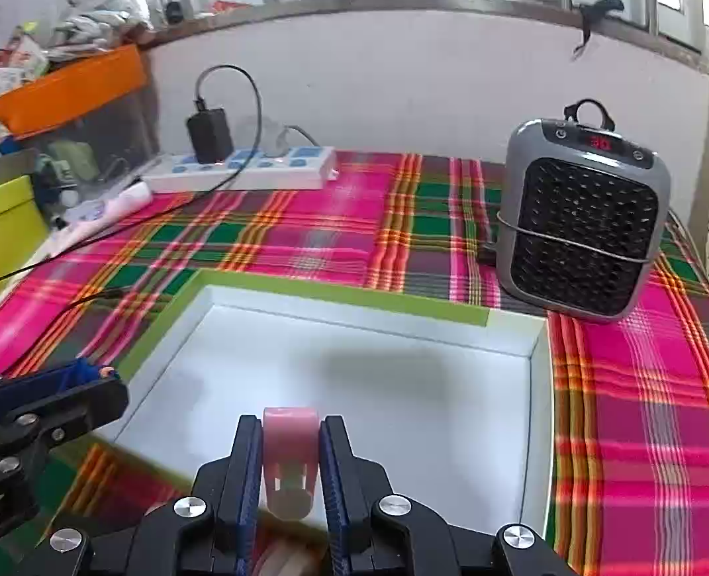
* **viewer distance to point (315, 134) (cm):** 58.7
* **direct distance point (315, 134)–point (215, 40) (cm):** 21.9
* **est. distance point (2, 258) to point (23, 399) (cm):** 37.7
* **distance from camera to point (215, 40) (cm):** 51.5
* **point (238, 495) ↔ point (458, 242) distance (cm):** 31.2
